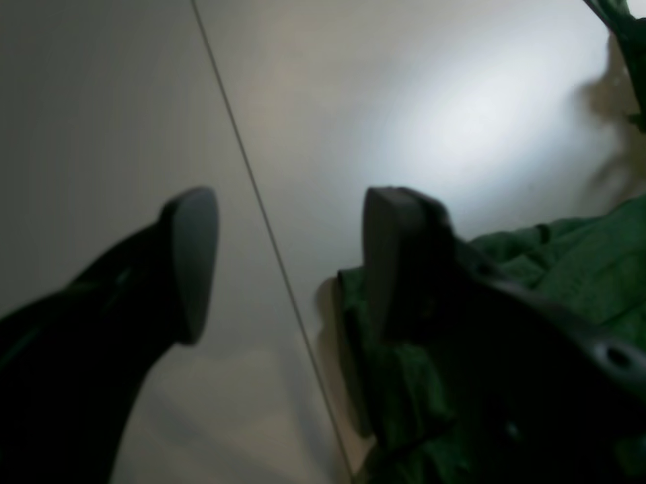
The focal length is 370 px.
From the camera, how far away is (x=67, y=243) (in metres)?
0.176

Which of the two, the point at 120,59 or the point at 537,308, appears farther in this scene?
the point at 120,59

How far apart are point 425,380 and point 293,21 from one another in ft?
0.883

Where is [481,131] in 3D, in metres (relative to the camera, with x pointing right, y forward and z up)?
(0.134, 0.321, 0.095)

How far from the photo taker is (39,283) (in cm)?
16.6

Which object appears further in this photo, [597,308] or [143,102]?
[597,308]

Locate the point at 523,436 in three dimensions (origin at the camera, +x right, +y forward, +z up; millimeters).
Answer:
(34, 65, -34)

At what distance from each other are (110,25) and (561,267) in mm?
367

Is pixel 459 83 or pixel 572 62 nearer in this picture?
pixel 459 83

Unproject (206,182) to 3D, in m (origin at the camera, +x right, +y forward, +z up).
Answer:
(-0.069, 0.214, 0.035)

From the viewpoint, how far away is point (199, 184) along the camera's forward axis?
211 millimetres

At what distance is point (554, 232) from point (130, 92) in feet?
1.092

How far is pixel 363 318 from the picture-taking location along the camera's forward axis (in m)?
0.218

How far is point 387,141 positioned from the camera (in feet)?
0.914

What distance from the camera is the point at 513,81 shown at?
360 millimetres

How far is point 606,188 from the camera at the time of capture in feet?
1.203

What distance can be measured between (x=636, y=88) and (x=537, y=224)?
0.286m

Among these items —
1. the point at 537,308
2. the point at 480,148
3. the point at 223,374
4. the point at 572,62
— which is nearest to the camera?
the point at 537,308

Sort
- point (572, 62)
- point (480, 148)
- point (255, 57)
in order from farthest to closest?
point (572, 62), point (480, 148), point (255, 57)

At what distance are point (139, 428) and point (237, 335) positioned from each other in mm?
62

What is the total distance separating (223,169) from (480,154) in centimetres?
21.4

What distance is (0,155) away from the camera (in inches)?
6.87

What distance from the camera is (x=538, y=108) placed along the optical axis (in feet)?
1.192
